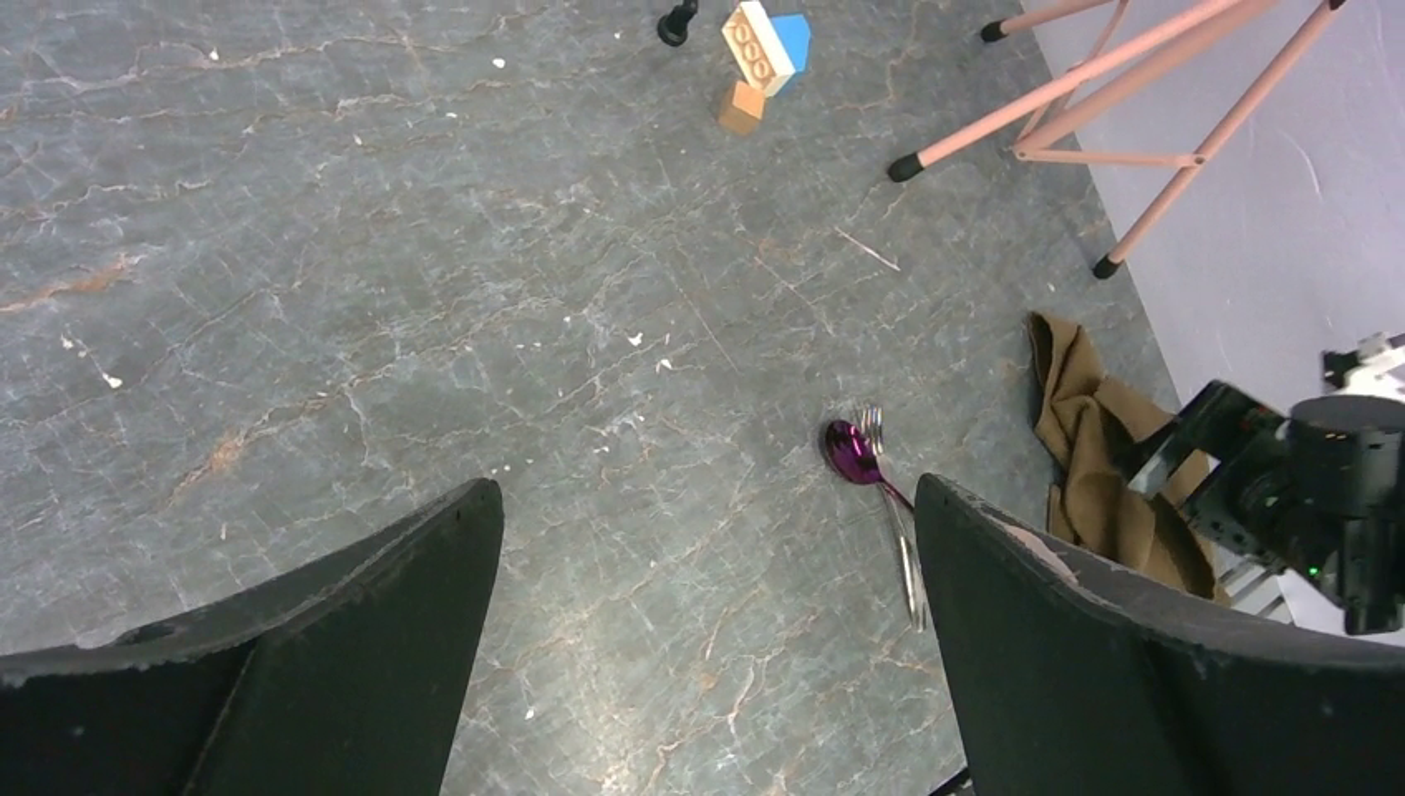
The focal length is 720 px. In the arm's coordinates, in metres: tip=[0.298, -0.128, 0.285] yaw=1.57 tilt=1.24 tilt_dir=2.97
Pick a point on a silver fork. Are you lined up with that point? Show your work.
Silver fork: pixel (870, 418)
Where the gripper would land if lowered vertically: (478, 580)
Gap right in the picture ≈ 0.274 m
Gap up in the picture ≈ 0.126 m
Picture right, in the arm's axes = (cos(yaw), sin(yaw)) = (cos(1.57), sin(1.57)) = (0.001, 1.000)
Picture up, in the arm's axes = (-sin(yaw), cos(yaw)) = (-1.000, 0.001)
Move = gap right × picture right + gap up × picture up = 0.274 × (0.001, 1.000) + 0.126 × (-1.000, 0.001) = (-0.126, 0.274) m
Target = tip + move = (0.298, -0.128) + (-0.126, 0.274) = (0.172, 0.146) m
Distance to move = √((-0.126)² + 0.274²) = 0.302 m
Lined up (within 0.02 m)? 0.302 ≥ 0.02, so no
